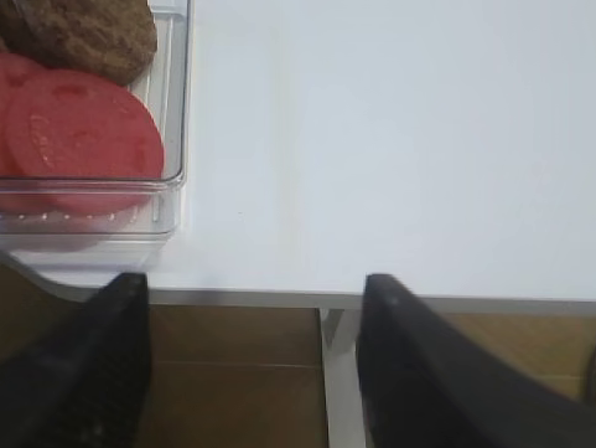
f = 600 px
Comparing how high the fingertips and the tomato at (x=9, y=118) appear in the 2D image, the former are lower.
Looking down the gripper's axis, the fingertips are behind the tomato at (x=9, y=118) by 164 mm.
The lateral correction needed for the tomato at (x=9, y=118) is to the left.
